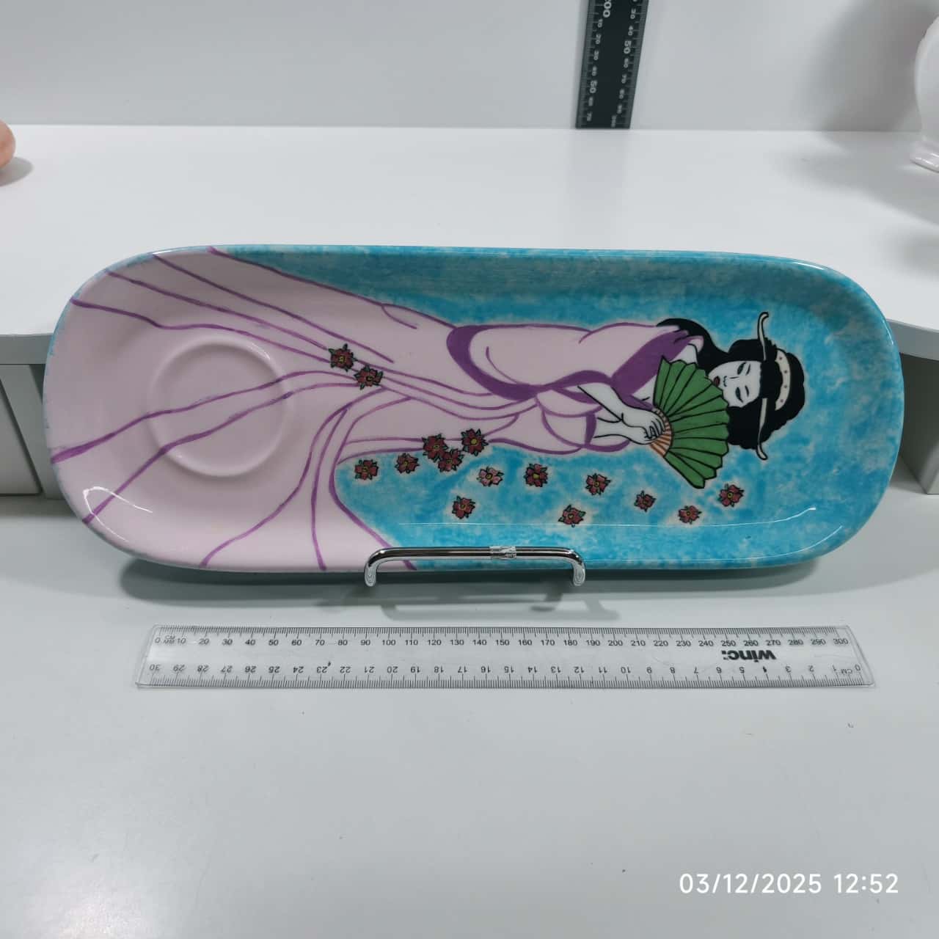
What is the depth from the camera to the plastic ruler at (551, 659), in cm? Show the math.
Edges: (141, 655), (864, 655)
Real span across the view ≈ 31.3 cm
Span in the image = 864 - 141 = 723 px
Focal length ≈ 830 px
Depth = focal length * real span / span in the image = 830 * 31.3 / 723 = 35.9 cm
